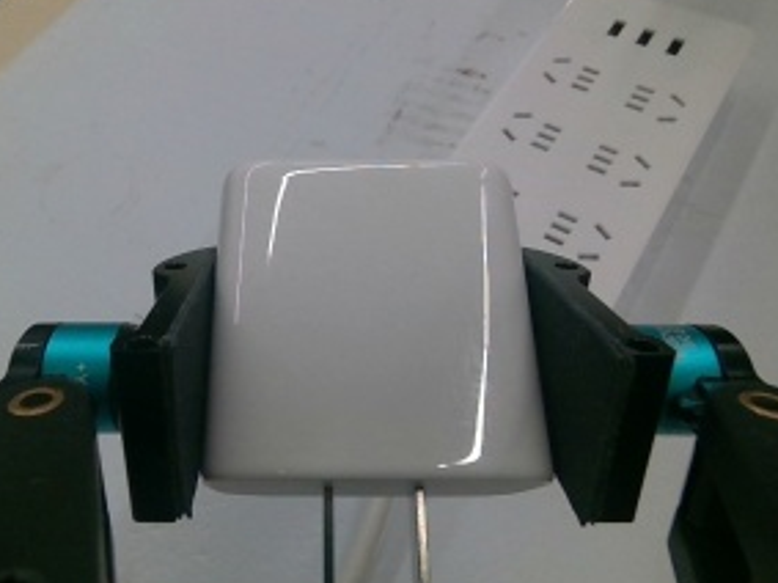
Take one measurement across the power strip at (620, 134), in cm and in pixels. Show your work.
True span ≈ 8.6 cm
Edges: (515, 77), (684, 169)
Apparent span = √((684 - 515)² + (169 - 77)²) = 192 px
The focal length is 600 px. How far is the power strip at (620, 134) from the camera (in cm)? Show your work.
Distance = focal length × true span / apparent span = 600 × 8.6 / 192 = 26.9 cm
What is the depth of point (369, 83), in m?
0.339
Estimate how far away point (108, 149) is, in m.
0.330
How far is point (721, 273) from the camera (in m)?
0.257
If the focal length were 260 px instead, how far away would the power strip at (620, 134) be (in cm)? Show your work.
Distance = focal length × true span / apparent span = 260 × 8.6 / 192 = 11.6 cm
